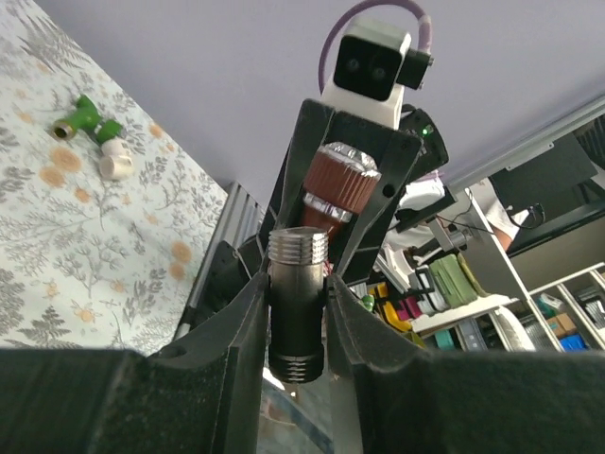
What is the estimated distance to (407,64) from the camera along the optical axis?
0.761 ft

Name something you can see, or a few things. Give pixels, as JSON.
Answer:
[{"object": "green water faucet", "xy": [86, 117]}]

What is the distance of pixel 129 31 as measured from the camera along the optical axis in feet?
2.151

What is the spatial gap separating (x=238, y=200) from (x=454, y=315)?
374.5 centimetres

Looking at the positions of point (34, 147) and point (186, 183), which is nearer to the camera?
point (34, 147)

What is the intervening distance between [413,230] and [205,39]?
109.2 centimetres

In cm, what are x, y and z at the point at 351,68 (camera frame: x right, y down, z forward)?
(3.1, -10.8, 24.3)

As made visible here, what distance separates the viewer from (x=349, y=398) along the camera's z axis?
67 mm

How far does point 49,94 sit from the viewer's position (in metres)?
0.520

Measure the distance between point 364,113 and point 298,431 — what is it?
536 mm

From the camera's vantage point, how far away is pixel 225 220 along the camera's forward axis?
0.729m

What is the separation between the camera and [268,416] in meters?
0.559

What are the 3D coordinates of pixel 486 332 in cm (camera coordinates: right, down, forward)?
(208.4, 115.5, 418.0)

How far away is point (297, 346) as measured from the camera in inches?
4.80

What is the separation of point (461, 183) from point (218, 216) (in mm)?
538

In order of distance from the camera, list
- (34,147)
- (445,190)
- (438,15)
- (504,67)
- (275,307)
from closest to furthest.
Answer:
(275,307) < (34,147) < (445,190) < (438,15) < (504,67)

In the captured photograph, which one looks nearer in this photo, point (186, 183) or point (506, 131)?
point (186, 183)

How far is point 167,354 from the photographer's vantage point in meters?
0.069
